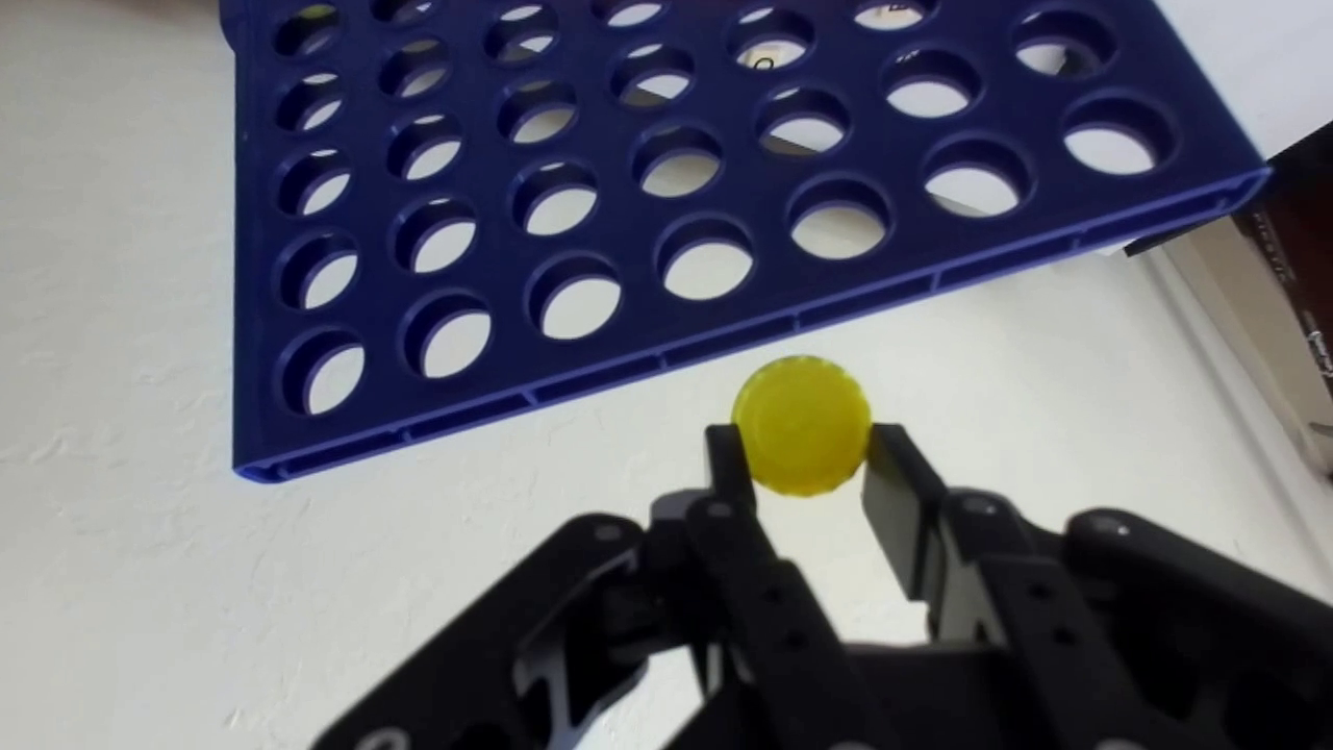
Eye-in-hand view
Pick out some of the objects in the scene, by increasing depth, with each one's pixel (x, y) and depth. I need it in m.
1. blue connect four grid: [452, 216]; 0.217 m
2. cardboard box: [1241, 269]; 1.378 m

